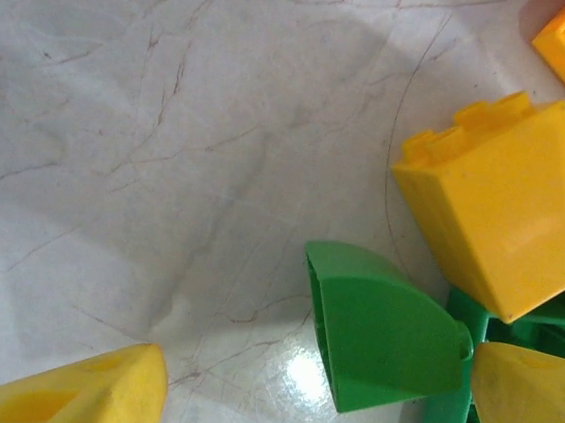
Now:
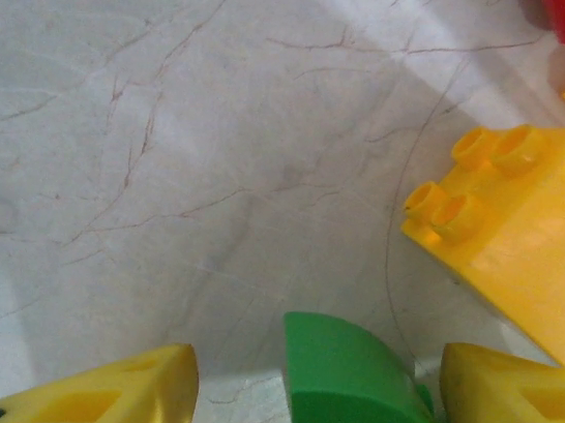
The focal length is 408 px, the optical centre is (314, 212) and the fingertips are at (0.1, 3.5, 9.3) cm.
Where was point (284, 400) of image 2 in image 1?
[296, 320]
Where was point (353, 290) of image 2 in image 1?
[357, 217]
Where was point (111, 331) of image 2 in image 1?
[144, 254]
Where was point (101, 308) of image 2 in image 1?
[136, 233]
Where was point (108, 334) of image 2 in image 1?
[141, 257]
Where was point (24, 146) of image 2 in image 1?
[73, 87]
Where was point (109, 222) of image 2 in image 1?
[144, 155]
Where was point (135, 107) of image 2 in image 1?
[168, 53]
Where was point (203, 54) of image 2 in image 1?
[226, 8]
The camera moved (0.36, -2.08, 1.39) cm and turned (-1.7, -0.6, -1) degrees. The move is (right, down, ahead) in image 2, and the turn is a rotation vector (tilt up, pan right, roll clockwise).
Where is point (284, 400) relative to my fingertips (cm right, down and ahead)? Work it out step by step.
Match in image 1: (296, 320)
Lens distortion: small
Corrected for the turn = (296, 320) rotated by (1.7, 0.6, 1) degrees = (299, 307)
Shift in y = 307 - 400 = -93 px
Pixels from centre = 307 - 212 = 95 px
Depth = (focal length * move down - pixels from centre * move ahead) / shift = (408 * (-2.08) - 95 * 1.39) / (-93) = (-848.64 - 132.05) / (-93) = -980.69 / (-93) = 10.5 cm
Right of the camera = (x - centre x) * depth / focal length = (284 - 314) * 10.5 / 408 = -0.8 cm
Down from the camera = (y - centre y) * depth / focal length = (400 - 212) * 10.5 / 408 = 4.8 cm
Offset = (right, down, depth) - fingertips = (-0.8, 4.8, 10.5) - (0.1, 3.5, 9.3) = (-0.9, 1.3, 1.2) cm
Between the fingers? maybe
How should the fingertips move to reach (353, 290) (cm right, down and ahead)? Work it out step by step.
Match in image 1: (357, 217)
Lens distortion: small
Corrected for the turn = (357, 217) rotated by (1.7, 0.6, 1) degrees = (361, 206)
Shift in y = 206 - 290 = -84 px
Pixels from centre = 206 - 212 = -6 px
Depth = (focal length * move down - pixels from centre * move ahead) / shift = (408 * (-2.08) - (-6) * 1.39) / (-84) = (-848.64 - (-8.34)) / (-84) = -840.3 / (-84) = 10.0 cm
Right of the camera = (x - centre x) * depth / focal length = (353 - 314) * 10.0 / 408 = 1.0 cm
Down from the camera = (y - centre y) * depth / focal length = (290 - 212) * 10.0 / 408 = 1.9 cm
Offset = (right, down, depth) - fingertips = (1.0, 1.9, 10.0) - (0.1, 3.5, 9.3) = (0.9, -1.6, 0.7) cm
Between the fingers? maybe
